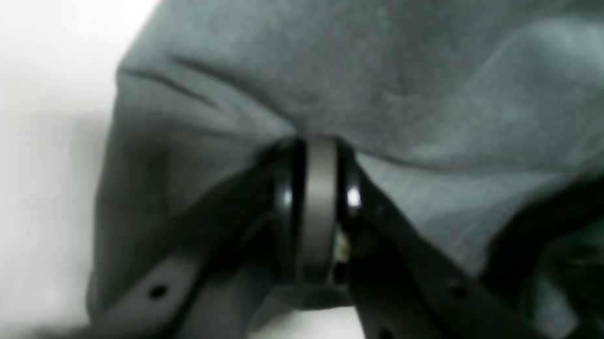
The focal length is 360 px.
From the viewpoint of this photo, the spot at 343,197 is 9.5 centimeters away.
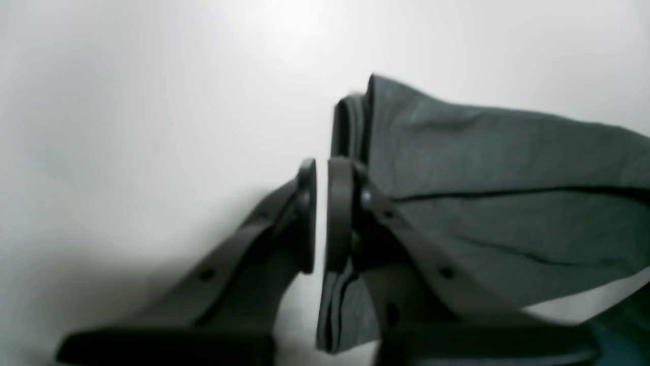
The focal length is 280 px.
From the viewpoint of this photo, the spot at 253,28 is 13.6 centimeters away.
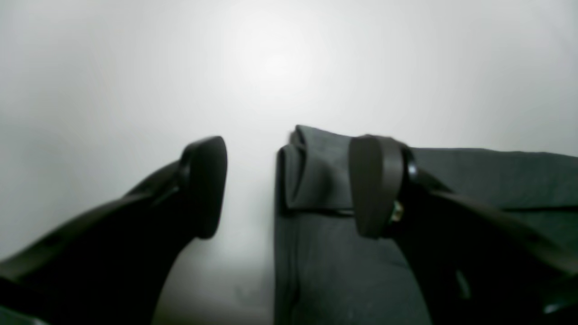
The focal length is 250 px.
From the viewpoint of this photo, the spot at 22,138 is 15.3 centimeters away.
